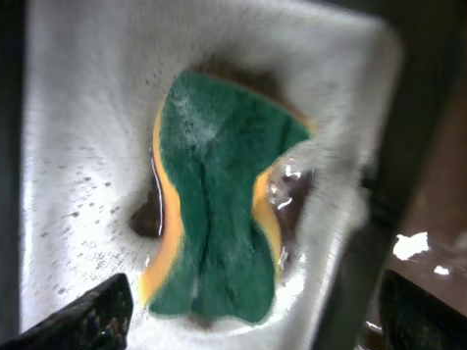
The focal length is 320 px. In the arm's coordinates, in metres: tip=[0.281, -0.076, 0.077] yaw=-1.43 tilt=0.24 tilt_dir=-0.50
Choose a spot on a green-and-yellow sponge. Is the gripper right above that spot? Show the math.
Green-and-yellow sponge: at (217, 196)
Where the gripper would land: (238, 222)
Offset right in the image: about -0.009 m
Offset up in the image: about 0.012 m
Image right, in the arm's axes = (cos(yaw), sin(yaw)) = (cos(-1.43), sin(-1.43)) = (0.140, -0.990)
Image up, in the arm's axes = (-sin(yaw), cos(yaw)) = (0.990, 0.140)
Move = offset right * image right + offset up * image up = -0.009 * (0.140, -0.990) + 0.012 * (0.990, 0.140) = (0.011, 0.011) m
New position = tip + move = (0.281, -0.076) + (0.011, 0.011) = (0.292, -0.065) m
Length of the move = sqrt(0.011^2 + 0.011^2) = 0.016 m
Lined up (within 0.02 m)? 0.016 < 0.02, so yes
